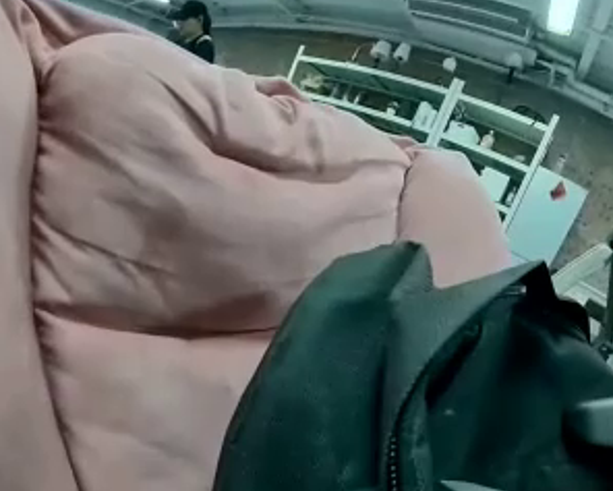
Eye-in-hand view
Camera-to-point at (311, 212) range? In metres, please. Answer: 0.29
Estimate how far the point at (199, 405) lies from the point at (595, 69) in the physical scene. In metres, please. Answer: 4.05
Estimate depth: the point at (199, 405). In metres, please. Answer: 0.23
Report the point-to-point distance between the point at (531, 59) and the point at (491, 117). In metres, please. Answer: 0.77
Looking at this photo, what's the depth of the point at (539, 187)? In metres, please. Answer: 2.45
